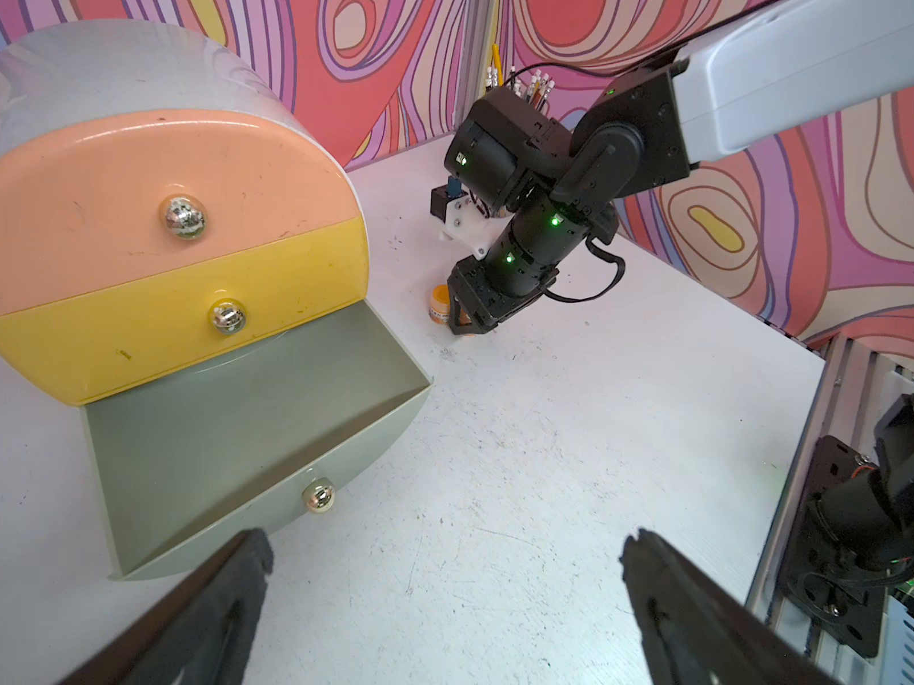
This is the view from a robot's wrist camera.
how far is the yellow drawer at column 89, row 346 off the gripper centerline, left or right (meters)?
left by 0.216
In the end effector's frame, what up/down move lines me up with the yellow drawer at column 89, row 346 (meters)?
down by 0.022
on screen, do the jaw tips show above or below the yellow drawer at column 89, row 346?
below
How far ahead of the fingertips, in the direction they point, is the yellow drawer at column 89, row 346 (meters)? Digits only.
0.143
